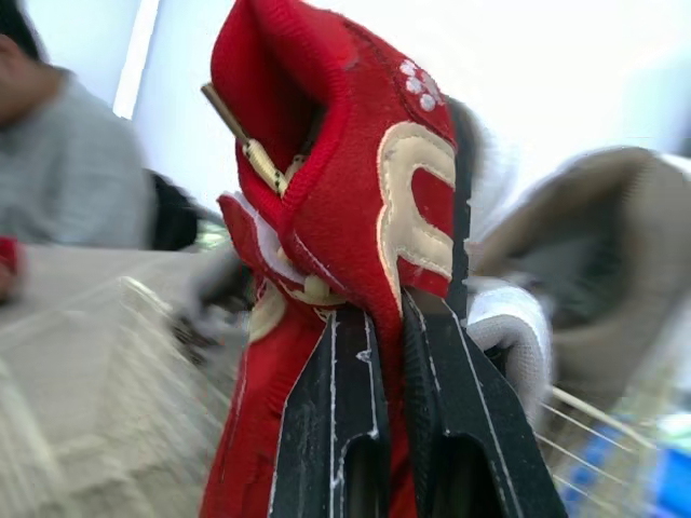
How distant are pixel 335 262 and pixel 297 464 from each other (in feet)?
0.122

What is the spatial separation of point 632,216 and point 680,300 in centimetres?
4.4

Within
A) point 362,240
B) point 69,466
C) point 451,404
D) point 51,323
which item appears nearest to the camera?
point 451,404

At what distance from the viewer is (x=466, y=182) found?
0.123 metres

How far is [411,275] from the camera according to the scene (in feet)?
0.326

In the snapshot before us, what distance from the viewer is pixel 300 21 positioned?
8.4 cm

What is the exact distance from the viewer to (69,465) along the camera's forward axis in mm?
263

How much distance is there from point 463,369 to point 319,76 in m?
0.064

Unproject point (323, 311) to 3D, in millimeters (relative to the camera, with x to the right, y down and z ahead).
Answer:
(-4, 11, 95)

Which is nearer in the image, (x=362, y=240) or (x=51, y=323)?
(x=362, y=240)

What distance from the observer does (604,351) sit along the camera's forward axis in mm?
164

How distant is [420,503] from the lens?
6.6 cm

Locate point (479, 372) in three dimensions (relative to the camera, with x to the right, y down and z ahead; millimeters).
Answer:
(22, 17, 67)

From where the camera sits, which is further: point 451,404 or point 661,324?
point 661,324

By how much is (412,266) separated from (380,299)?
0.020 m

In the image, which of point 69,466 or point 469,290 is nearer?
point 469,290

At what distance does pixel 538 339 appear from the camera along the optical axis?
0.411 feet

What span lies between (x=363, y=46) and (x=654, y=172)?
0.145m

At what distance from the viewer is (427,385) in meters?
0.065

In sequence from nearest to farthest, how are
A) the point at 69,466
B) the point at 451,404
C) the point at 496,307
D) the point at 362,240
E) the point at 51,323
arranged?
the point at 451,404 → the point at 362,240 → the point at 496,307 → the point at 69,466 → the point at 51,323

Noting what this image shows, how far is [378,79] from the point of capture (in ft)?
0.305

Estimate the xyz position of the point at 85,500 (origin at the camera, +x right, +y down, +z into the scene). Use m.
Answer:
(-0.148, 0.137, 0.244)

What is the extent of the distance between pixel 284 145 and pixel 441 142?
0.041m
